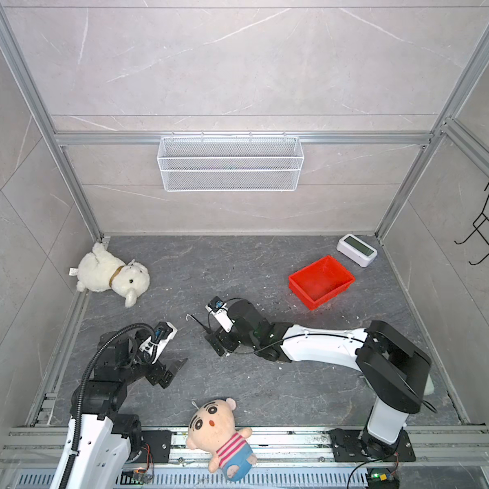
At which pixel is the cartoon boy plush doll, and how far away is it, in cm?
(212, 428), 69.6 cm
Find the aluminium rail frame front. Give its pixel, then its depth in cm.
(285, 457), 74.1 cm
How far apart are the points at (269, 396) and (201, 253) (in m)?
0.577
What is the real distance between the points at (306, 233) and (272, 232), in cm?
14.4
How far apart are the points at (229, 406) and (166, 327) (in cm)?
27.8
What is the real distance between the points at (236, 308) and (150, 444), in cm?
41.5
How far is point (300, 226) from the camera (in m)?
1.246
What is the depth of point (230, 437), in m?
0.706
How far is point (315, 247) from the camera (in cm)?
119.7
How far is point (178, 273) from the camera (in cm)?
111.1
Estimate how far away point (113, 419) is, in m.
0.548
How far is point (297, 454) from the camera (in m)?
0.742
